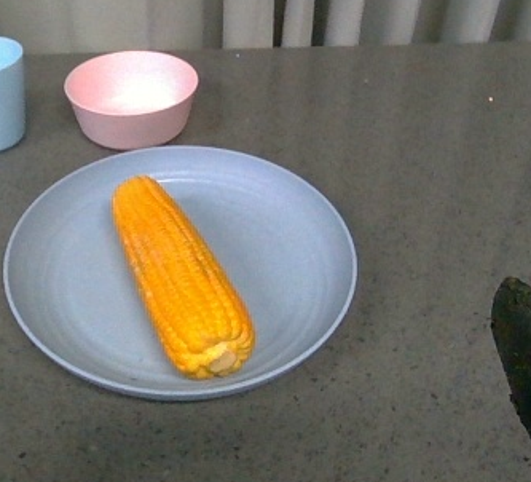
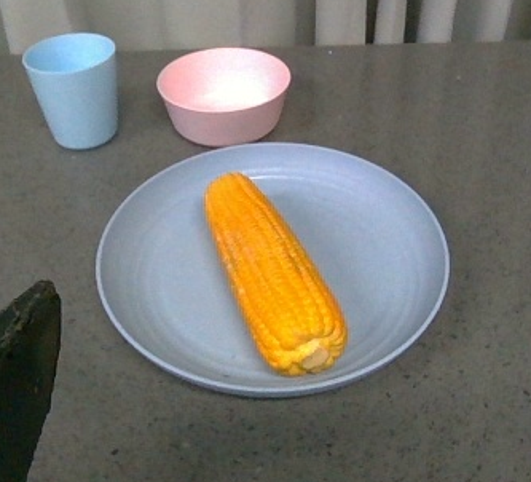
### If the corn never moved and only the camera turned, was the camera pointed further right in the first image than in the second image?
yes

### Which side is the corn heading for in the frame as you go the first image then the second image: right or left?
right

